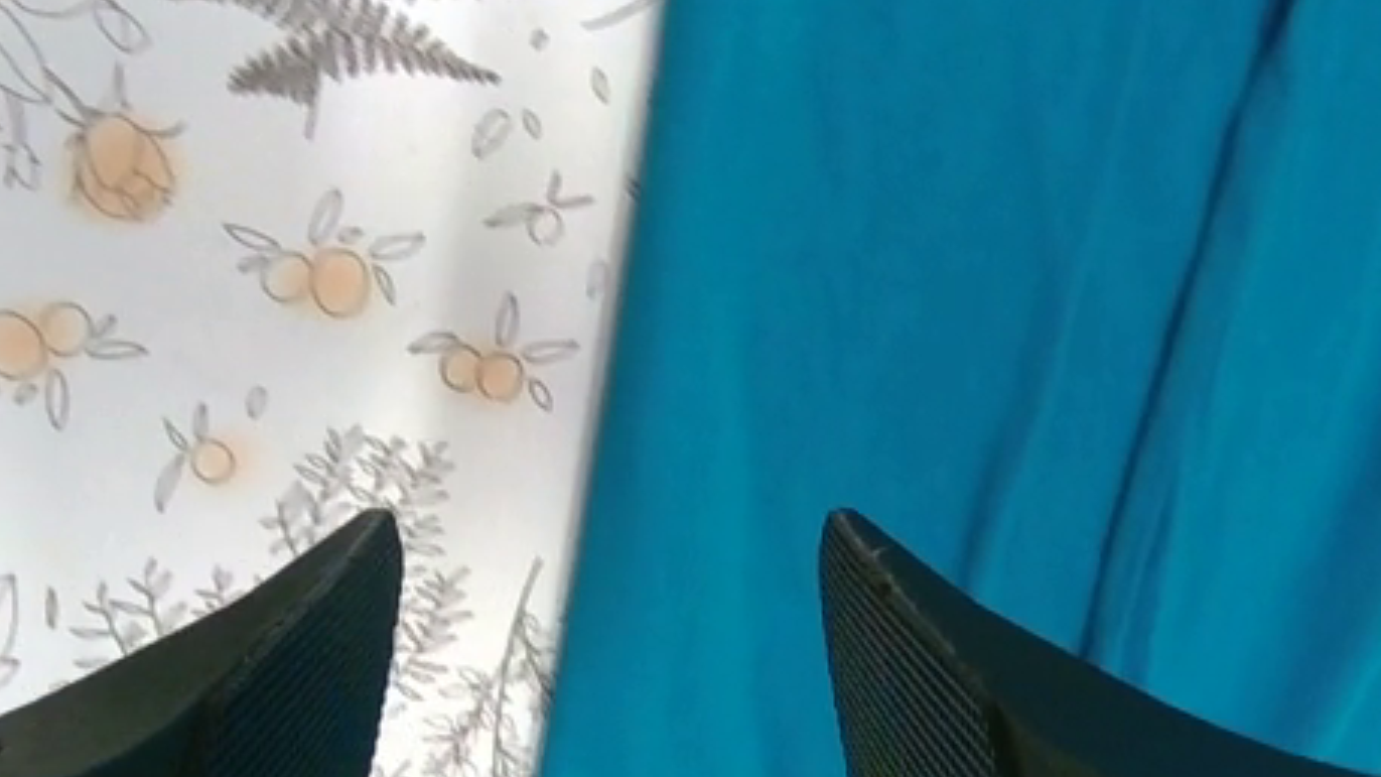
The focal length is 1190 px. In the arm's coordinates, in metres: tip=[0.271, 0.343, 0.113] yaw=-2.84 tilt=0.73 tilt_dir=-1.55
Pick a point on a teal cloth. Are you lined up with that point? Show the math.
Teal cloth: at (1110, 231)
Going straight down, the gripper lands at: (502, 397)
Offset right in the image ≈ 0.133 m
Offset up in the image ≈ 0.032 m
Image right, in the arm's axes = (cos(yaw), sin(yaw)) = (cos(-2.84), sin(-2.84)) = (-0.955, -0.297)
Image up, in the arm's axes = (-sin(yaw), cos(yaw)) = (0.297, -0.955)
Move = offset right · image right + offset up · image up = 0.133 · (-0.955, -0.297) + 0.032 · (0.297, -0.955) = (-0.118, -0.070) m
Goal = tip + move = (0.271, 0.343) + (-0.118, -0.070) = (0.153, 0.273) m
Distance to move = √((-0.118)² + (-0.070)²) = 0.137 m
Lined up (within 0.02 m)? 0.137 ≥ 0.02, so no
